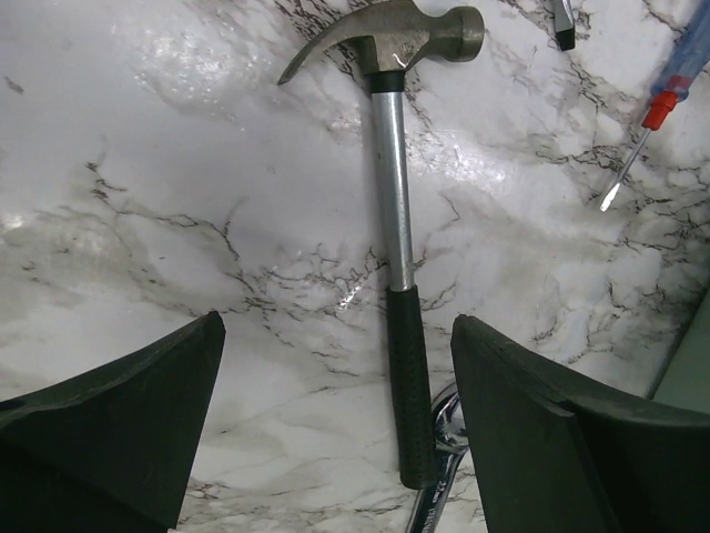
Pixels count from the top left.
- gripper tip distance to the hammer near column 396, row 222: 2.6 inches.
